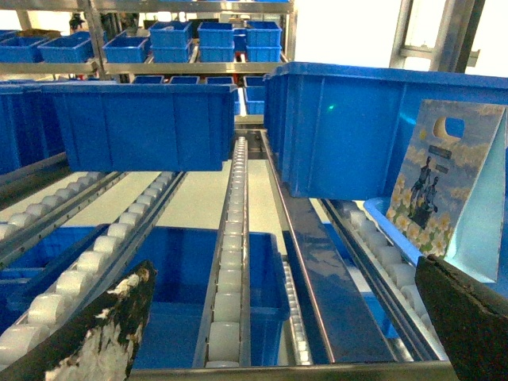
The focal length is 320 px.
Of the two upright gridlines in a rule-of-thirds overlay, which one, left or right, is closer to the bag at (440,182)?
Right.
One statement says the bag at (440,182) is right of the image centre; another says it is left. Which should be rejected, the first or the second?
The second.
